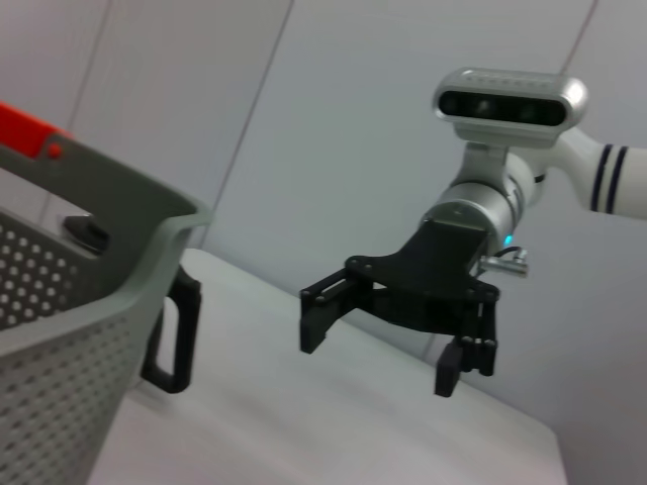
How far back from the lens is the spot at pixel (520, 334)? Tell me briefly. 848 millimetres, roughly.
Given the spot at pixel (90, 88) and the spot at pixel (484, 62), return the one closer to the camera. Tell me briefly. The spot at pixel (90, 88), I think.
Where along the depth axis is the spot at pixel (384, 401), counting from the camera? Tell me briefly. About 691 millimetres.
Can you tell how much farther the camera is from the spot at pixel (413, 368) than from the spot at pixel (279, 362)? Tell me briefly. About 162 millimetres.
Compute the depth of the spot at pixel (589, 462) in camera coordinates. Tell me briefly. Approximately 837 millimetres.
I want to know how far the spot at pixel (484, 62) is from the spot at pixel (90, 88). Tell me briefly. roughly 508 millimetres
